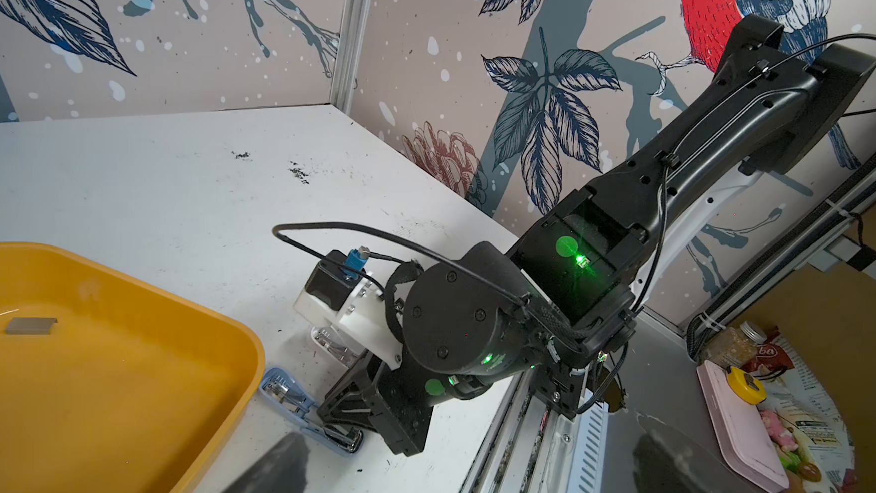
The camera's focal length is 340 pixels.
How far left or right should I steer the arm to line up with the yellow tray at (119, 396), in centimetres?
=> left by 29.1
How deep is the yellow tray relative to the fingertips, in the gripper's pointing direction, in centimetres? Leave out the unit.
=> 14.5
